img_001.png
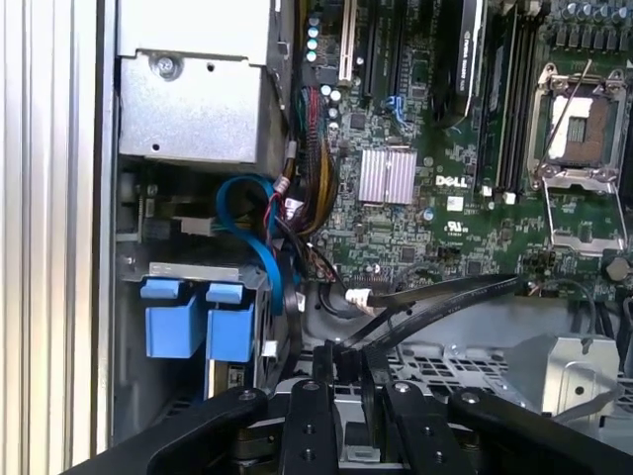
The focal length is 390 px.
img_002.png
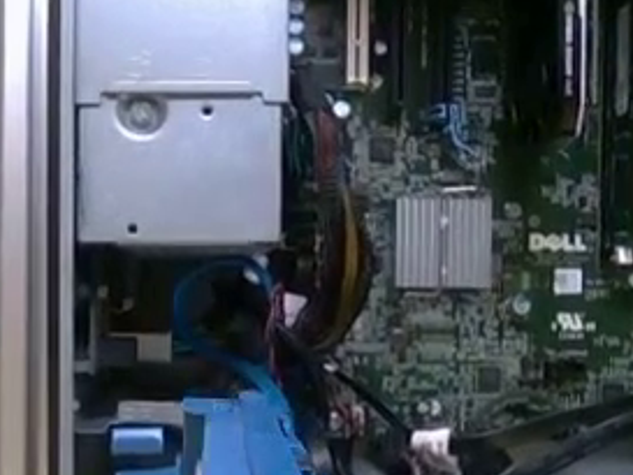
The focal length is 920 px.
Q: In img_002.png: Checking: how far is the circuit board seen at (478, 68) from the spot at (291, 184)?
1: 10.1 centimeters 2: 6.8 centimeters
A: 1
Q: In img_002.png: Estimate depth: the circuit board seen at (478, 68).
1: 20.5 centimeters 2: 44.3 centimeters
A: 2
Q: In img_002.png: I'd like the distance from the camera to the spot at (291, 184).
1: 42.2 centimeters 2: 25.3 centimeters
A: 1
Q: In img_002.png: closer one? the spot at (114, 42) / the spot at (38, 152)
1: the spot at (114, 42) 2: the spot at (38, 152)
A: 1
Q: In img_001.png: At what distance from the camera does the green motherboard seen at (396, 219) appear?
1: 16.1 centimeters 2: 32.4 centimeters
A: 2
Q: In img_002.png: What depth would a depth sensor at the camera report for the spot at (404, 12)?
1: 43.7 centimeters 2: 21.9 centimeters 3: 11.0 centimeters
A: 1
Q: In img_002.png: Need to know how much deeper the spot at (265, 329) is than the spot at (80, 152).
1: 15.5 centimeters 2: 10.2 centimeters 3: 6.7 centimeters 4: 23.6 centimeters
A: 3
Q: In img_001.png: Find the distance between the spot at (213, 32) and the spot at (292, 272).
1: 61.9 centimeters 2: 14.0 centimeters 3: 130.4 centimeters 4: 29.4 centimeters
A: 2
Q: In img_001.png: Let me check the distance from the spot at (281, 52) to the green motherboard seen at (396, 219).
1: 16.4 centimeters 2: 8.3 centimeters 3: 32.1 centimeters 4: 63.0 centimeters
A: 1
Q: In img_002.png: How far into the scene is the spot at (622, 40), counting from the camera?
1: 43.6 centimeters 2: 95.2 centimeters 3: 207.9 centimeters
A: 1
